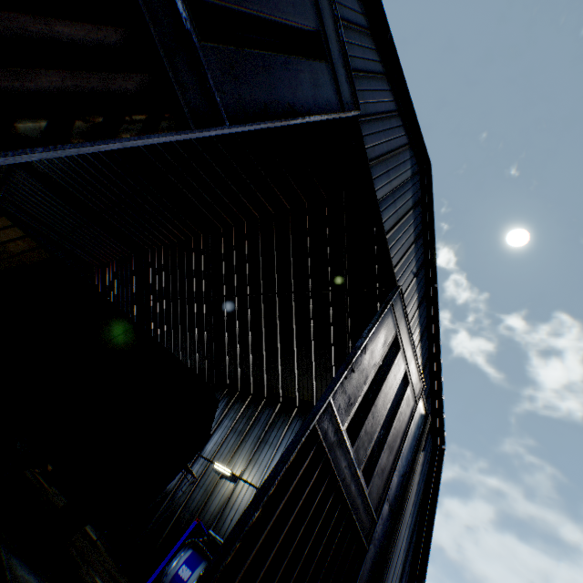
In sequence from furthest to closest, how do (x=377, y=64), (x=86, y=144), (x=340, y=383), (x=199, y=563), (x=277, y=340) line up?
(x=277, y=340), (x=199, y=563), (x=377, y=64), (x=340, y=383), (x=86, y=144)

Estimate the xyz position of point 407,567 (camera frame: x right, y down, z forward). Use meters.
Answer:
(4.08, 9.68, 10.24)

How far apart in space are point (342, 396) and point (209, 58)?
280 inches

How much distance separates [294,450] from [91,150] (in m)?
5.66

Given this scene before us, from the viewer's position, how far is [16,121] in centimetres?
278

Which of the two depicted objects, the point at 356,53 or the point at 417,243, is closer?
the point at 356,53

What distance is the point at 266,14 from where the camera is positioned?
5582 mm

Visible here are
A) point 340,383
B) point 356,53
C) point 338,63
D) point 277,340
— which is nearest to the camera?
point 340,383

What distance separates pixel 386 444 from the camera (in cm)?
890

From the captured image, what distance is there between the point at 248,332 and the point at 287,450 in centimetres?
1659

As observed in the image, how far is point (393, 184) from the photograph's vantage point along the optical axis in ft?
35.3

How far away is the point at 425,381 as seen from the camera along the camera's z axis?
12758 mm

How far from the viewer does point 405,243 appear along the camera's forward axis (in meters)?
11.5

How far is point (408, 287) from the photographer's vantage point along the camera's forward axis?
455 inches

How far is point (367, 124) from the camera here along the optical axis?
9.27 m

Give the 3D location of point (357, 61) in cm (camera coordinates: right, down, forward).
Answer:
(202, -703, 891)

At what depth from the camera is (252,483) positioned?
53.3 feet

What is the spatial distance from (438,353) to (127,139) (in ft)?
46.2

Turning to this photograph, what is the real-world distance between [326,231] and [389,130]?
7.08m

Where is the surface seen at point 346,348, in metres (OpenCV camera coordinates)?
(3.07, 3.17, 16.25)

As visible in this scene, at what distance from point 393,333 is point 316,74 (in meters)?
7.62

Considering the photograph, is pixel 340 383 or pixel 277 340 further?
pixel 277 340
